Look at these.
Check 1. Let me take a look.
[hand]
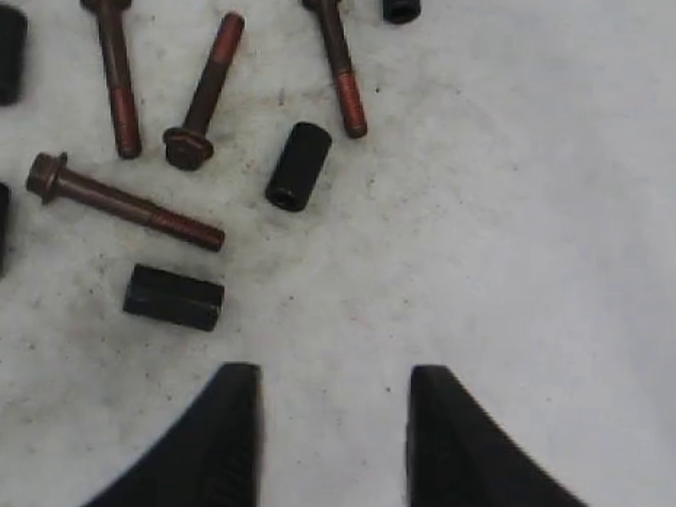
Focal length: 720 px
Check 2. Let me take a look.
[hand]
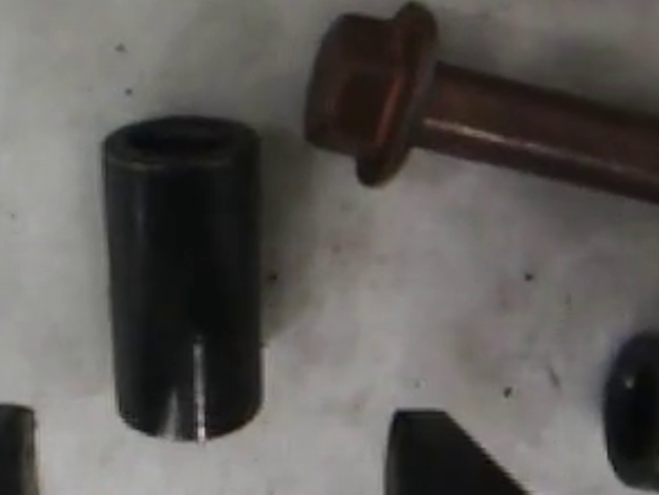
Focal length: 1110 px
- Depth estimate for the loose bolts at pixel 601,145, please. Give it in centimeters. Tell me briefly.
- The camera is 12.7 cm from the loose bolts at pixel 601,145.
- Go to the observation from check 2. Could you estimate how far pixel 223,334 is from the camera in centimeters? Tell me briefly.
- About 12.5 cm.
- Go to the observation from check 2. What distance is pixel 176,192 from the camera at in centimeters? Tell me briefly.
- 11.7 cm, roughly.
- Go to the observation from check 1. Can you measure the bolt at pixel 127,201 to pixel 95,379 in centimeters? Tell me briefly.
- Somewhere around 6.5 cm.
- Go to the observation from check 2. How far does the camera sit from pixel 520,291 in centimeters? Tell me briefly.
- 14.1 cm or so.
